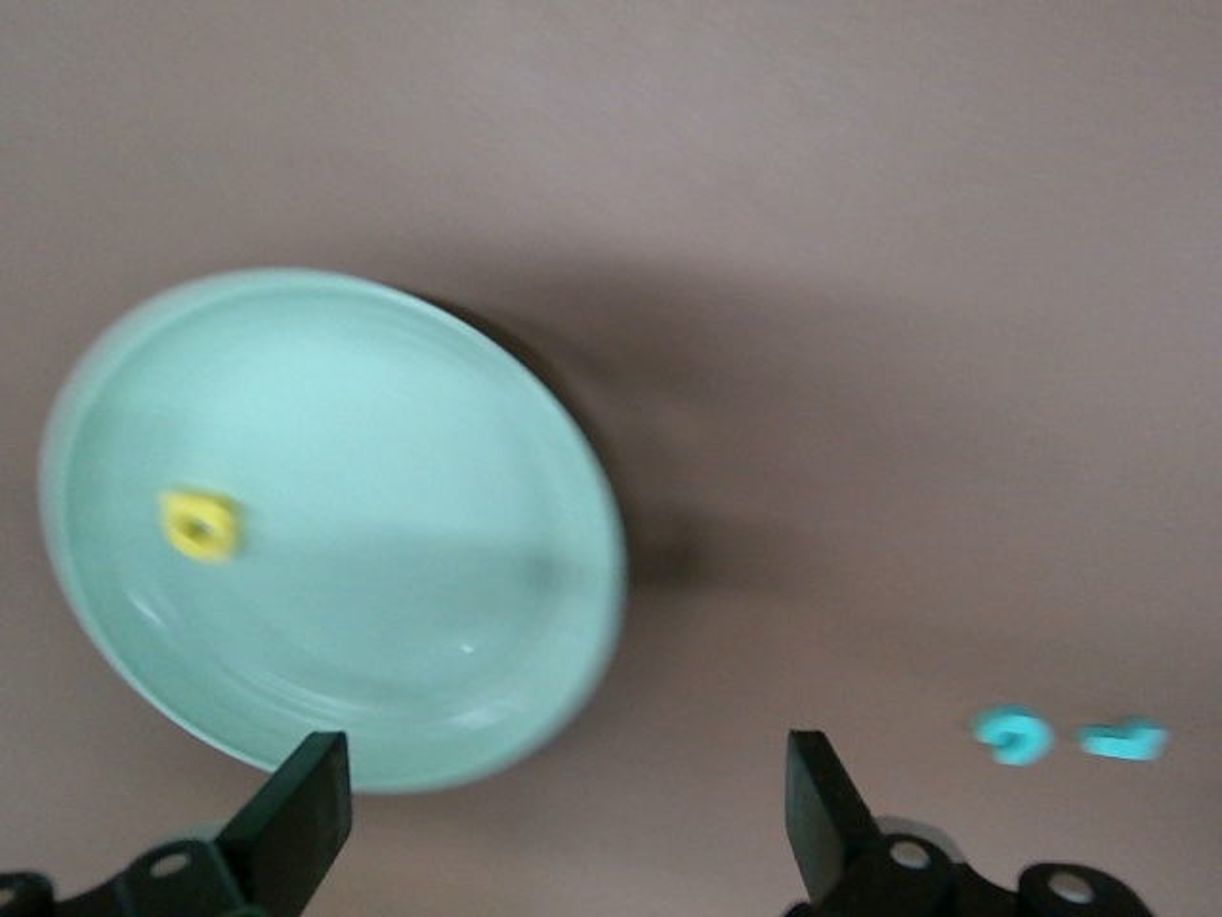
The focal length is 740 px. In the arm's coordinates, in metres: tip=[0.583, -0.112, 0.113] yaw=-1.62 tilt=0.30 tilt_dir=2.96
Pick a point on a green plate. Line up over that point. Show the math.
Green plate: at (380, 440)
Going straight down, the gripper lands at: (597, 542)
Gap right in the image ~ -0.078 m
Gap up in the image ~ 0.030 m
Image right, in the arm's axes = (cos(yaw), sin(yaw)) = (cos(-1.62), sin(-1.62)) = (-0.049, -0.999)
Image up, in the arm's axes = (-sin(yaw), cos(yaw)) = (0.999, -0.049)
Move = gap right * image right + gap up * image up = -0.078 * (-0.049, -0.999) + 0.030 * (0.999, -0.049) = (0.034, 0.076) m
Target = tip + move = (0.583, -0.112) + (0.034, 0.076) = (0.617, -0.036) m
Distance to move = sqrt(0.034**2 + 0.076**2) = 0.083 m
Lined up before moving (within 0.02 m)? 0.083 >= 0.02, so no
